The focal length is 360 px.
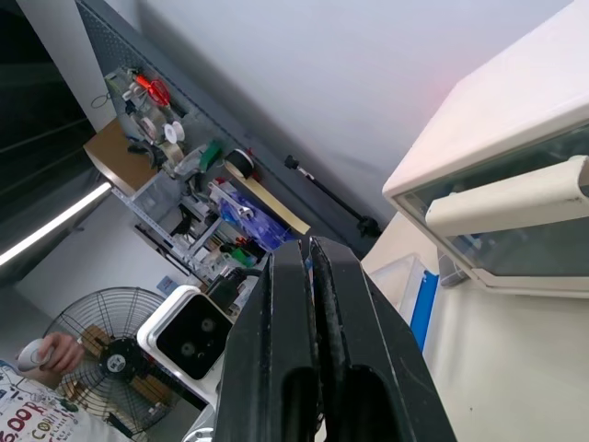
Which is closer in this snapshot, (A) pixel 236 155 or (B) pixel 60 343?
(B) pixel 60 343

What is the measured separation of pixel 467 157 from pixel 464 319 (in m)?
0.248

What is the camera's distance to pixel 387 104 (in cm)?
87.4

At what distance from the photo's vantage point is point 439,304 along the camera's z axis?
48.3cm

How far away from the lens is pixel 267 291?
7.3cm

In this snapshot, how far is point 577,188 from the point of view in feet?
0.612

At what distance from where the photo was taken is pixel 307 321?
0.206ft

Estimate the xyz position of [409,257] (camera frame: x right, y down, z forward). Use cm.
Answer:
(17.5, 5.5, 52.1)

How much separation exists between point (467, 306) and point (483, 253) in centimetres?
12.1

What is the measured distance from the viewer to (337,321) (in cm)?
6.5

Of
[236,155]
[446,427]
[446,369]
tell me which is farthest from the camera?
[236,155]

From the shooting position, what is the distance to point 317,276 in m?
0.080

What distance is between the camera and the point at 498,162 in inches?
10.13

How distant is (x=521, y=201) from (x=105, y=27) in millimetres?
1462

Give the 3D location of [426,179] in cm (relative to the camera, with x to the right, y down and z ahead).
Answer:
(12.4, -3.6, 32.4)

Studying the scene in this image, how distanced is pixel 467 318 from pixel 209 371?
340mm

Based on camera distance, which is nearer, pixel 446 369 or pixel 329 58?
pixel 446 369

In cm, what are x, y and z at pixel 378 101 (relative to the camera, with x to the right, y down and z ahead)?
(22.1, -28.8, 88.7)

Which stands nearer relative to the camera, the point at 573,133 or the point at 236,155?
the point at 573,133

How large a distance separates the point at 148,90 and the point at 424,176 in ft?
4.363

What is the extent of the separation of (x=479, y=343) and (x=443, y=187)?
194 mm

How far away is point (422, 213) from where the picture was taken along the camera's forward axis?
1.211 feet

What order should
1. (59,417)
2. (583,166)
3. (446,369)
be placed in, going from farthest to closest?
(59,417) > (446,369) > (583,166)
